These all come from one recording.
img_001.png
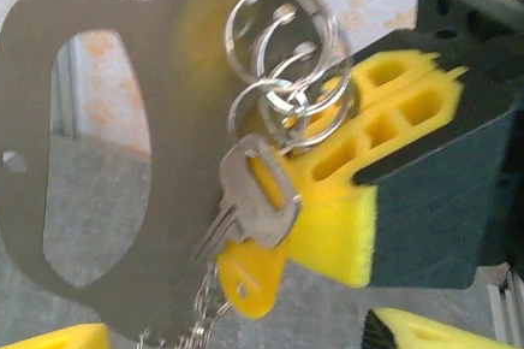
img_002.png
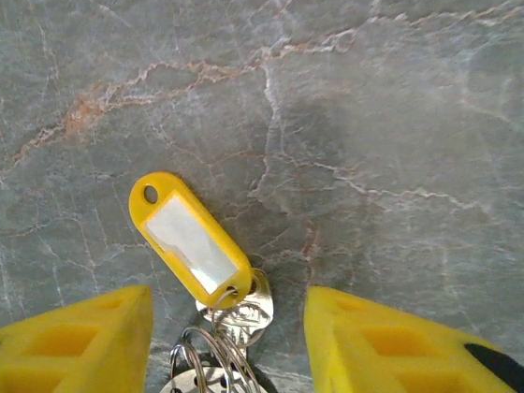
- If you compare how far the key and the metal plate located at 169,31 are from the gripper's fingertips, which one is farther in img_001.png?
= metal plate
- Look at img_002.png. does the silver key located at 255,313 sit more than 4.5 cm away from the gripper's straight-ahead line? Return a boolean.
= false
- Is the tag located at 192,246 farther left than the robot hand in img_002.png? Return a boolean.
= true
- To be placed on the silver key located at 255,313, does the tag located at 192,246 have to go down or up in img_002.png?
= down
